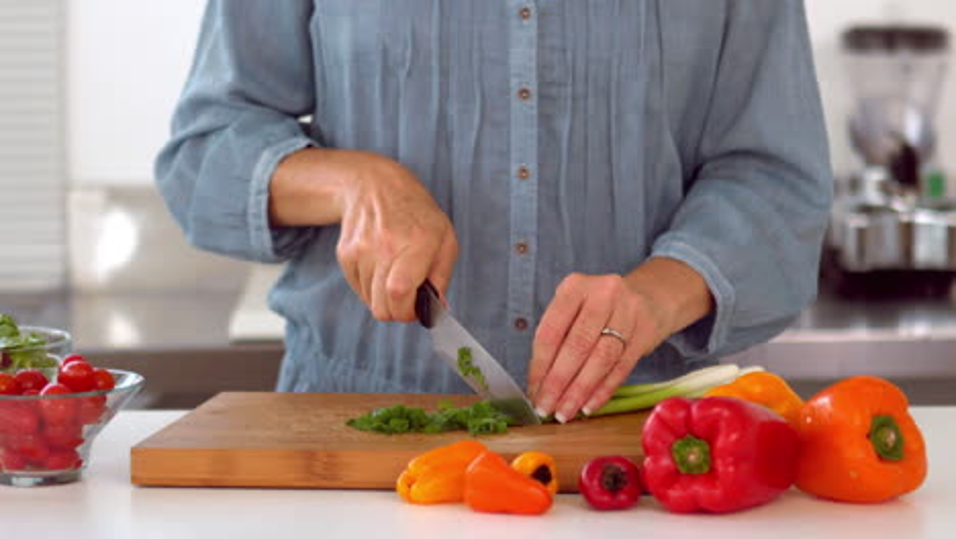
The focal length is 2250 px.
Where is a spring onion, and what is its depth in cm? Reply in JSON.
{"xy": [666, 390], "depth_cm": 174.1}
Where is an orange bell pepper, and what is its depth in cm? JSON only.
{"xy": [861, 444], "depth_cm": 152.1}
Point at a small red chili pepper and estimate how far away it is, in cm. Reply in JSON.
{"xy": [609, 482], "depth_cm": 150.4}
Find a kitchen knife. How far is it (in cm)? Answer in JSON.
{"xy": [472, 358], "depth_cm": 169.7}
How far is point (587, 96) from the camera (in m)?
1.82
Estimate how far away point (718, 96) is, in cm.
186.7
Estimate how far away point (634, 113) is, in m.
1.82
